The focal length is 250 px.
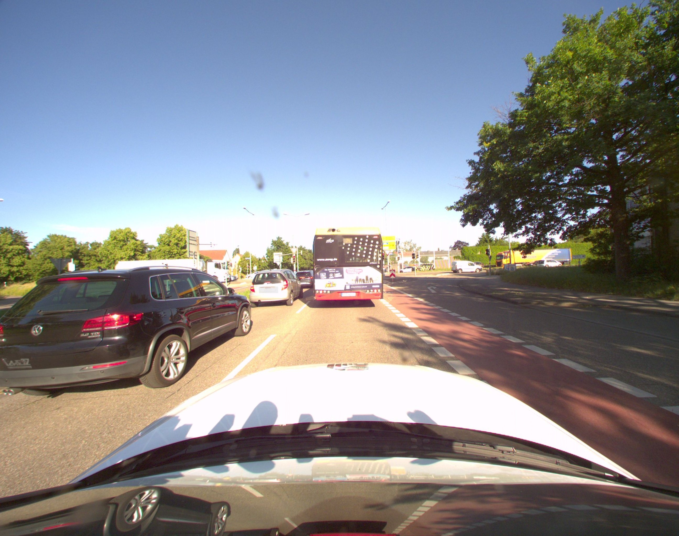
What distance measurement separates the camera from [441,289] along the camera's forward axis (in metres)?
16.7

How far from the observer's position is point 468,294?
13.9 metres

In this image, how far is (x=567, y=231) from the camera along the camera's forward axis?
1574 cm

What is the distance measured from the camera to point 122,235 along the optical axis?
54.7 metres

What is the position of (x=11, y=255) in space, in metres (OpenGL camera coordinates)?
(-70.90, 2.33, -54.17)

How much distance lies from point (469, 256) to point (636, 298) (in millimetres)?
59348

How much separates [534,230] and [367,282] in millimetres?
12678

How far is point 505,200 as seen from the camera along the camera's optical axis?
14200mm

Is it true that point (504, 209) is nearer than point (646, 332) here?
No

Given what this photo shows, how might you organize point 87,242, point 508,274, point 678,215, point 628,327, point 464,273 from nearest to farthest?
point 628,327, point 678,215, point 508,274, point 464,273, point 87,242

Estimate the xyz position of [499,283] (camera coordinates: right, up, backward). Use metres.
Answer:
(10.65, -1.17, -17.39)

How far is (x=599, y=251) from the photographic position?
557 inches

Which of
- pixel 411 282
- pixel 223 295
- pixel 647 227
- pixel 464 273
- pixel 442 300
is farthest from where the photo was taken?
pixel 464 273

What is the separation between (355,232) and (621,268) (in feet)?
40.0

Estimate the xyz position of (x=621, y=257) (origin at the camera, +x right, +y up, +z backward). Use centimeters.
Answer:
(1230, 38, -1127)

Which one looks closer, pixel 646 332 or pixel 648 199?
pixel 646 332

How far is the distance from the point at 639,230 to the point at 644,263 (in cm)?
605

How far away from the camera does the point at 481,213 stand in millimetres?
14476

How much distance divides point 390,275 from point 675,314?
1750cm

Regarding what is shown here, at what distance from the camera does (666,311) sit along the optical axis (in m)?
6.99

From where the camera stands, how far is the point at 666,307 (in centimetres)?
743

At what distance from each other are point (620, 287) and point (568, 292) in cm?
170

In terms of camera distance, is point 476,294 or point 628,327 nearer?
point 628,327
